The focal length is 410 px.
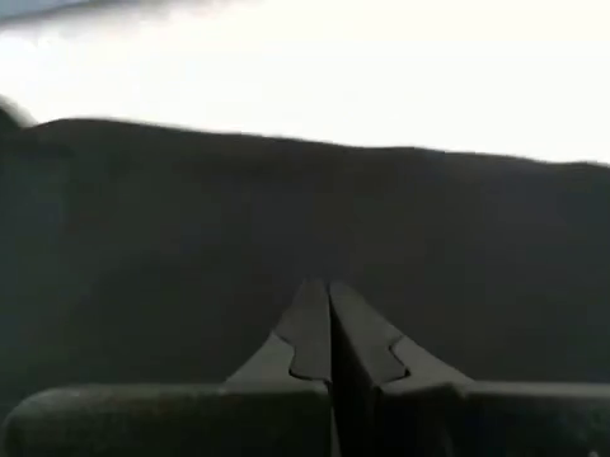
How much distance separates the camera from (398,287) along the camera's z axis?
14.4cm

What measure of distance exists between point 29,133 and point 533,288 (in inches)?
7.60

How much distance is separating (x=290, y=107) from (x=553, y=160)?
0.101 m

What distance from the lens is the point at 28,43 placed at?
17.0 centimetres

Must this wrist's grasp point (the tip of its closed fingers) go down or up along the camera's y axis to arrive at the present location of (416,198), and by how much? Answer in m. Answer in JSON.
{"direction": "up", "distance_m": 0.030}

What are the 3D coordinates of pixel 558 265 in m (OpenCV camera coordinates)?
(0.089, 0.013, 0.149)

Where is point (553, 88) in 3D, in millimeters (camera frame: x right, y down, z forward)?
(94, -53, 161)

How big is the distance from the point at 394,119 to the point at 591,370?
0.359 feet

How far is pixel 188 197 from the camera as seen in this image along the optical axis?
14.9cm

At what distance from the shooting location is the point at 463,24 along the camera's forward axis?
0.548 feet

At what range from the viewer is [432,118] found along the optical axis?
0.160m

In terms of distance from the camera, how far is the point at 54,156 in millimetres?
150

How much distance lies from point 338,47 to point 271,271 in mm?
95

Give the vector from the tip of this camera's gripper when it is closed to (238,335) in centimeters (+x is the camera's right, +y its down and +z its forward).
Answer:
(-2.7, 1.7, 2.7)

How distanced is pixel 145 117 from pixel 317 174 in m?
0.074

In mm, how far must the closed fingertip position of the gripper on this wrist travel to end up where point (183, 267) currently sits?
58

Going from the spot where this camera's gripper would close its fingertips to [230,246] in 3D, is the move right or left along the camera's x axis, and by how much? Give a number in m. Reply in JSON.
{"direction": "left", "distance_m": 0.031}

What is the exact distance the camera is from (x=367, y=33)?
0.551 ft

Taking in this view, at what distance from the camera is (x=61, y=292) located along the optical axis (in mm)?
137

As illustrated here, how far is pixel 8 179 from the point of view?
0.481 ft

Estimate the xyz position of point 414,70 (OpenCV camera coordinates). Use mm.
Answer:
(43, -62, 164)

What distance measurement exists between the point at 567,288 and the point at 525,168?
0.149 ft
